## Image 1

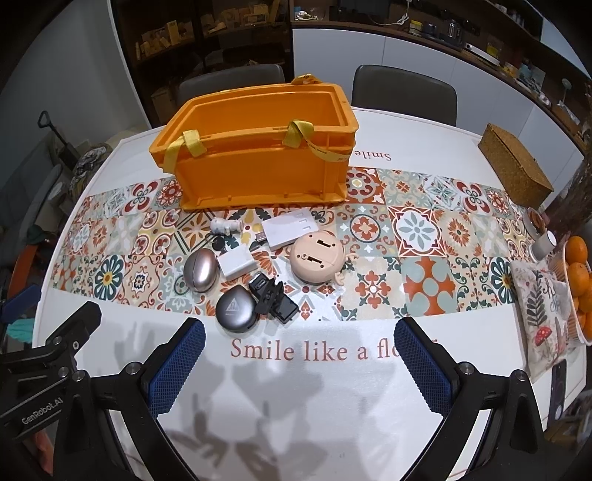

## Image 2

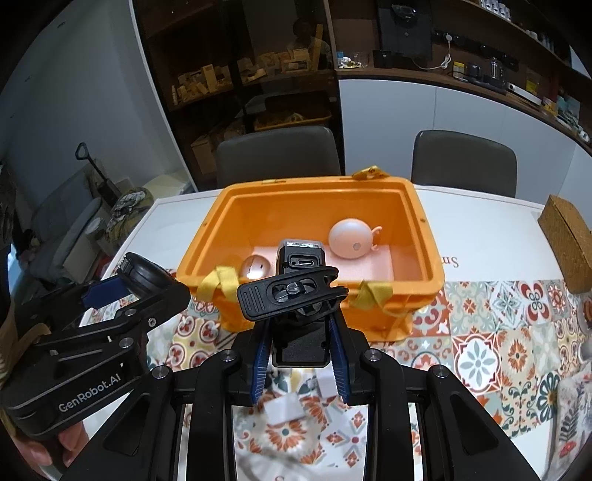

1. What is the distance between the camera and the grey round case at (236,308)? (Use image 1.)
264 mm
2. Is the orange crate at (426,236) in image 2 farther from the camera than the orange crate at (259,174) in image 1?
no
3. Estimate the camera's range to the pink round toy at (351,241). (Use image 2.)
346 mm
